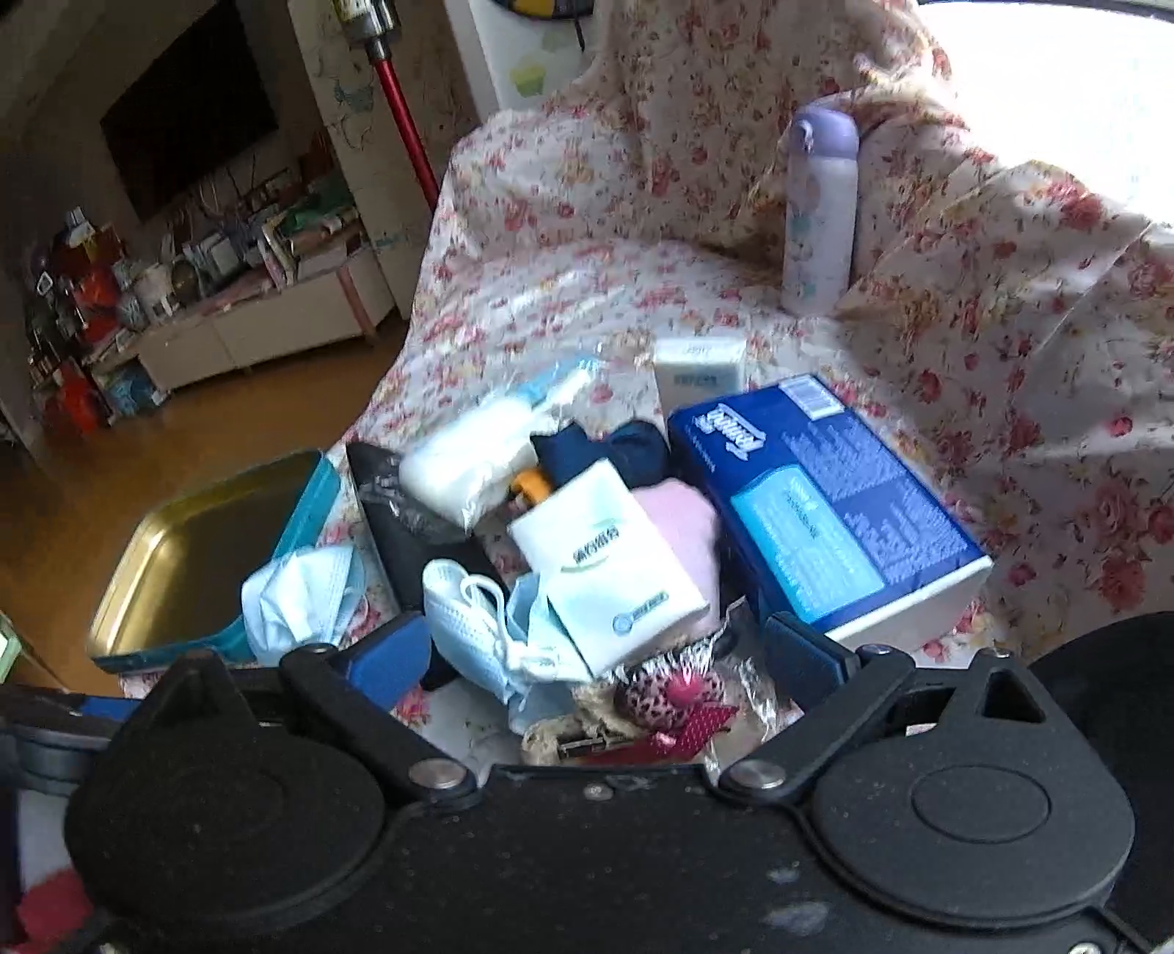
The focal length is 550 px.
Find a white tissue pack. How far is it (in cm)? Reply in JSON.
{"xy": [613, 581], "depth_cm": 21.1}
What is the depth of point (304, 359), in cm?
177.5
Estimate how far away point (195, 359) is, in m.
1.82
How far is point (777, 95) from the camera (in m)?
0.48
